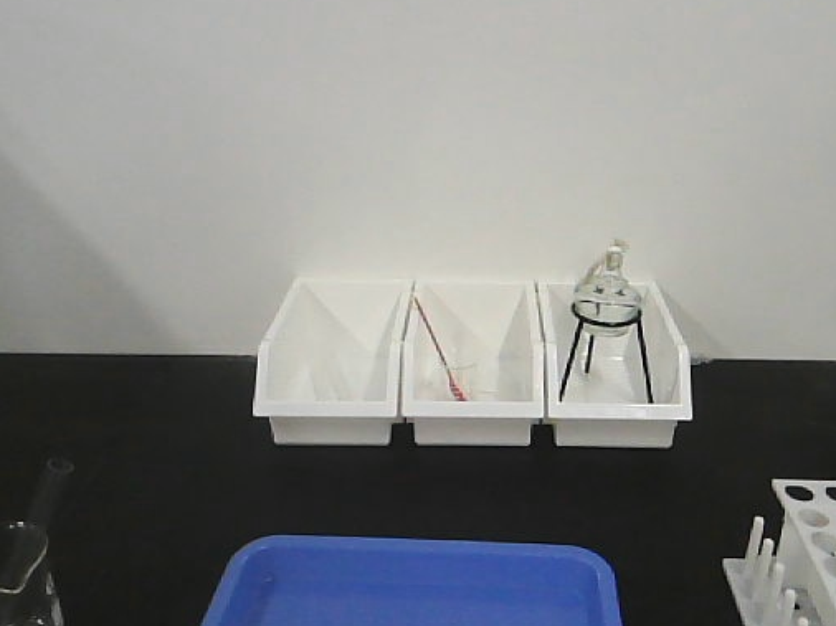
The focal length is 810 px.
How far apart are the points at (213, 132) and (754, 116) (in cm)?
65.1
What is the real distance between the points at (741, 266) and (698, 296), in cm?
6.5
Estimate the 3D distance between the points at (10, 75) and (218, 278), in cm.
33.3
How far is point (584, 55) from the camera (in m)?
0.939
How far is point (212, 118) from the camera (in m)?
0.980
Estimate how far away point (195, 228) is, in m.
1.033
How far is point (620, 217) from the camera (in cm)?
101.3
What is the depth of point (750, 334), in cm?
108.3
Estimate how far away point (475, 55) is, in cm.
93.9
